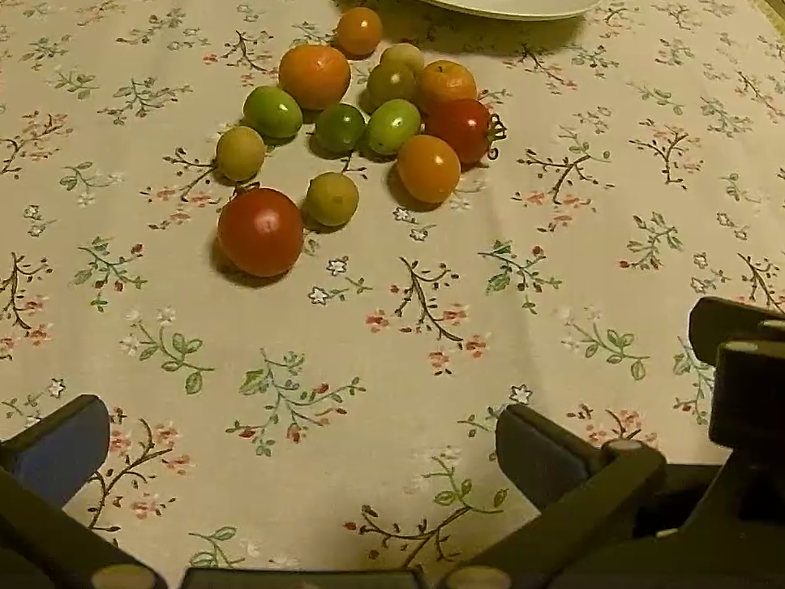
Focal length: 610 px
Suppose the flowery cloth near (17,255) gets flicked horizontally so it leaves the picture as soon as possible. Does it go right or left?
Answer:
left
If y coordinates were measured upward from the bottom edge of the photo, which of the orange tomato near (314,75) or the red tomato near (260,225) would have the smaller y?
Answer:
the red tomato
